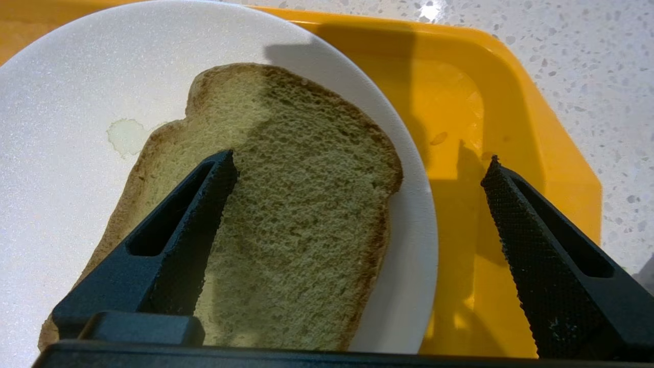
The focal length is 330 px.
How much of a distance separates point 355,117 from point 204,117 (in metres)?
0.058

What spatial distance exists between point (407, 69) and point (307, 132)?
0.062 m

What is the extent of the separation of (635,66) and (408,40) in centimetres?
11.5

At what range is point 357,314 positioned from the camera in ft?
0.391

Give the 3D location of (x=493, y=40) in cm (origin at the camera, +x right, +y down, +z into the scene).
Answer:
(7.1, -6.3, 14.3)

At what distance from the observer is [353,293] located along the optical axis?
119mm

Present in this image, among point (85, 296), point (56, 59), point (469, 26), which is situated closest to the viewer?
point (85, 296)

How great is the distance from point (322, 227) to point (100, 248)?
8.6cm

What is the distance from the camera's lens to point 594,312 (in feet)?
0.217

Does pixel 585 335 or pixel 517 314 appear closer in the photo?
pixel 585 335

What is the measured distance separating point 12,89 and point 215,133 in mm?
73

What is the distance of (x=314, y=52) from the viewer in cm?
12.5

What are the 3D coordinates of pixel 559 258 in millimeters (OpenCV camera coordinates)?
(54, 18, 77)

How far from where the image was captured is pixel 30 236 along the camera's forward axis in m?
0.122

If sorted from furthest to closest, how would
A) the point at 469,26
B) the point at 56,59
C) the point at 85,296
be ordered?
1. the point at 469,26
2. the point at 56,59
3. the point at 85,296

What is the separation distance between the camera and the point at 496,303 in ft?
0.450

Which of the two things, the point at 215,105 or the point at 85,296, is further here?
the point at 215,105

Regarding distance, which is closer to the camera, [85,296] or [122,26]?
[85,296]

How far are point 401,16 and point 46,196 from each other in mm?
171

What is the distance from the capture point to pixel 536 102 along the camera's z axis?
135 mm

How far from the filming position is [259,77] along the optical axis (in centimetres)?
12.3

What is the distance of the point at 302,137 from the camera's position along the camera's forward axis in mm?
123

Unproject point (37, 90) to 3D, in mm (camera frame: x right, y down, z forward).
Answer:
(-107, -34, 118)
